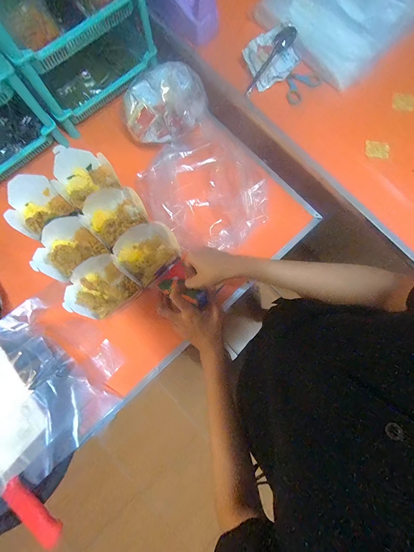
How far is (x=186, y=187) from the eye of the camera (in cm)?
59.8

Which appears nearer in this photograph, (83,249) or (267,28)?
(83,249)

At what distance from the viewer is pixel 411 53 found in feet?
1.88

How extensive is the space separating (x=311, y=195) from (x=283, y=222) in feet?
0.29

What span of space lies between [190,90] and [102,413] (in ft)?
2.37

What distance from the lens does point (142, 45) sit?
0.59 meters

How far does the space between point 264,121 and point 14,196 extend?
1.879 feet

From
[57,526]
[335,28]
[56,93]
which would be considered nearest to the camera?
[57,526]

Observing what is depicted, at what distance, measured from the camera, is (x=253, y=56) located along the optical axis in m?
0.54

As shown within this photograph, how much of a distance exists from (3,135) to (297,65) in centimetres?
67.3

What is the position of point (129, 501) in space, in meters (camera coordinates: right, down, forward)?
(-0.174, 0.509, 0.558)

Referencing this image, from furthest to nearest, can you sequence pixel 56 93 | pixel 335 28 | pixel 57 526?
pixel 56 93, pixel 335 28, pixel 57 526

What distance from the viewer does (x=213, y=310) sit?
0.48m

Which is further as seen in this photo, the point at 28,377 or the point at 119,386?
the point at 119,386

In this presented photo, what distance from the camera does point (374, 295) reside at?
13.99 inches

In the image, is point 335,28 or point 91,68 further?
point 91,68

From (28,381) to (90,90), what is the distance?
26.65 inches

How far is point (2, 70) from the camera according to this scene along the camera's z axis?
0.45m

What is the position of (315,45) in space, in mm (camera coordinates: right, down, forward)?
(237, -500, 537)

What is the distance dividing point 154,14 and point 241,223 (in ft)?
1.64

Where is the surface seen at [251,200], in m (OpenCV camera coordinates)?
(0.099, -0.167, 0.547)

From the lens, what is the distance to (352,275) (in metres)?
0.37

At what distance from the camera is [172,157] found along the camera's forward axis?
23.67 inches
